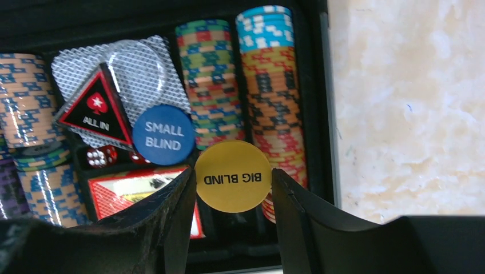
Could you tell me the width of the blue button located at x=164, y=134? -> 0.048 meters
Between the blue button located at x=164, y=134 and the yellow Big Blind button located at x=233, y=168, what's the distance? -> 0.077 meters
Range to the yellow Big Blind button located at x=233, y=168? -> 0.148 meters
